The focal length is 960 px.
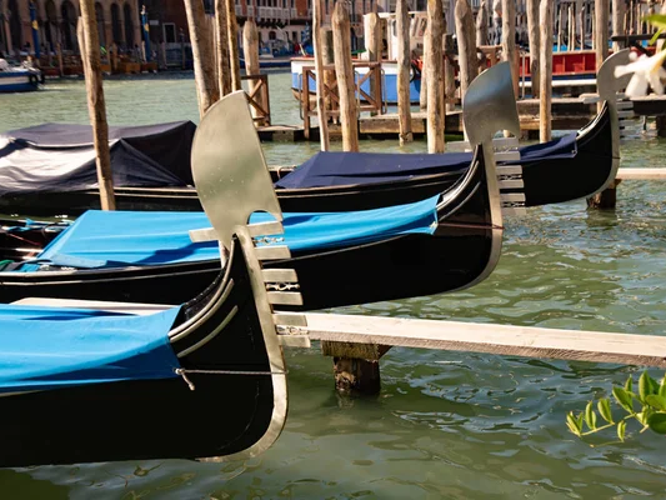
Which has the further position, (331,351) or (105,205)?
(105,205)

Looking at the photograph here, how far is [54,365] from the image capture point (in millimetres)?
2707

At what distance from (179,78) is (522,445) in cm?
2964

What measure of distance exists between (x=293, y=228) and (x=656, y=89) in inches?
129

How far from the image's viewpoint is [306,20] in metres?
51.6

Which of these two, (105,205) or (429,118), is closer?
(105,205)

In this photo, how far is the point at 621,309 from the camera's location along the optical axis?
4550 mm

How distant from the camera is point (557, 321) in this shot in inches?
175

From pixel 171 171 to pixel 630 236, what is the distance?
335 cm

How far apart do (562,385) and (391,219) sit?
1029 millimetres

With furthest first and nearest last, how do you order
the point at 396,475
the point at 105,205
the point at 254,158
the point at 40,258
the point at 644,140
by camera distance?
the point at 644,140
the point at 105,205
the point at 40,258
the point at 396,475
the point at 254,158

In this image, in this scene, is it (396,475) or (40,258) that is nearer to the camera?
(396,475)

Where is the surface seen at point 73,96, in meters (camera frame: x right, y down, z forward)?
(-6.40, -3.77, 23.63)

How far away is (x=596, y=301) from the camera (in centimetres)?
471

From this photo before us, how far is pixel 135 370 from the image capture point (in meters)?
2.71

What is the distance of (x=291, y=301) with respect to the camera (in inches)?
102

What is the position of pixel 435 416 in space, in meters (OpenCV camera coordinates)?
(0.37, 0.61, 3.47)

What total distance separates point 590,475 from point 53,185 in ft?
17.1

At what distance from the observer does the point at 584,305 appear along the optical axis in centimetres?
466

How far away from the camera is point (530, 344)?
3.24 m

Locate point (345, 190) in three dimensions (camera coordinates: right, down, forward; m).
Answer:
(0.08, -0.36, 5.87)

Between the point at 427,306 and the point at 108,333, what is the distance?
2338 mm

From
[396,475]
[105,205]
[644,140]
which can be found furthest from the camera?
[644,140]
